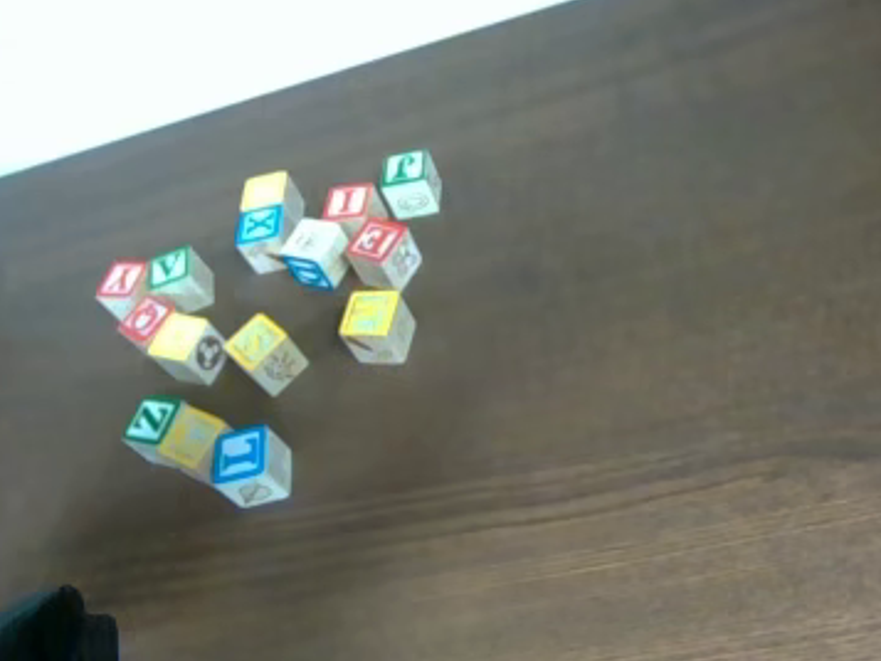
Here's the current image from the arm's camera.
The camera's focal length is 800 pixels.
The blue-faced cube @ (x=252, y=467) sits 13.5 inches from the gripper's fingertips.
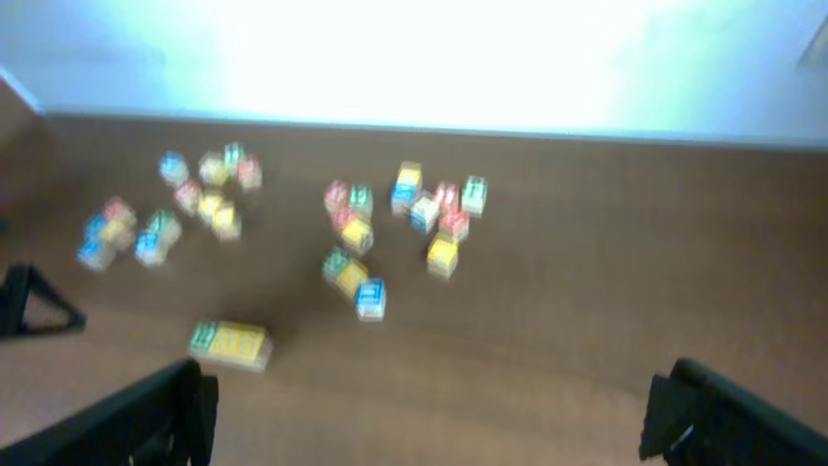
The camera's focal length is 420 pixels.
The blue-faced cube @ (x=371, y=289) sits 16.6 inches from the gripper's fingertips.
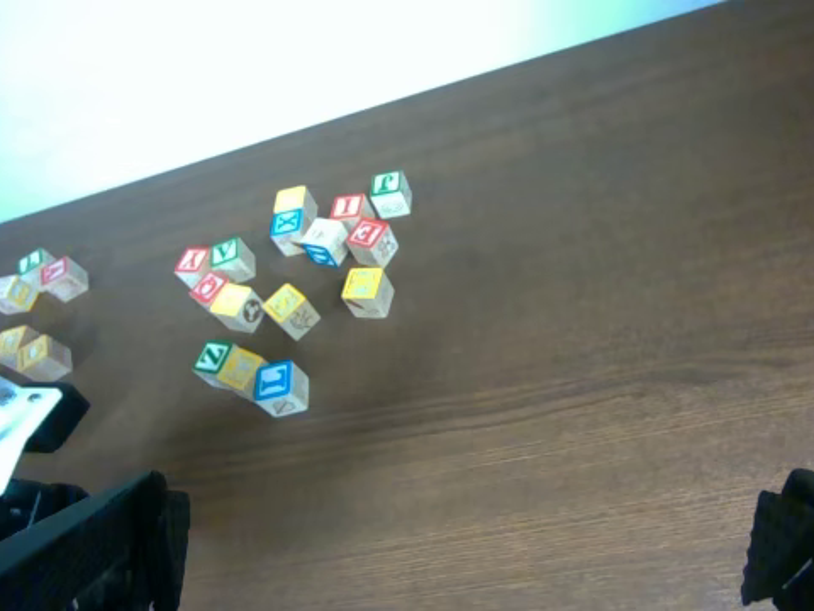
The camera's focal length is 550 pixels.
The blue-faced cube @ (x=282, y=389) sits 13.5 inches from the gripper's fingertips.
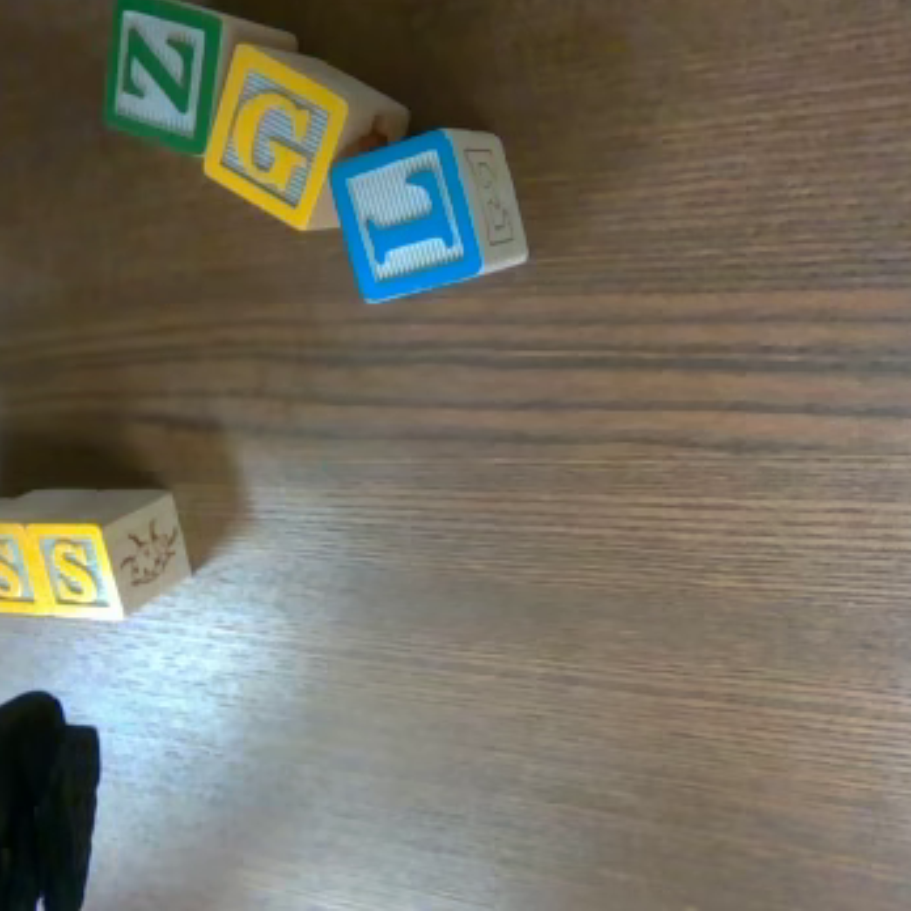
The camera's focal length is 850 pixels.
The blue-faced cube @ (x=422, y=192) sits 4.7 inches from the gripper's fingertips.
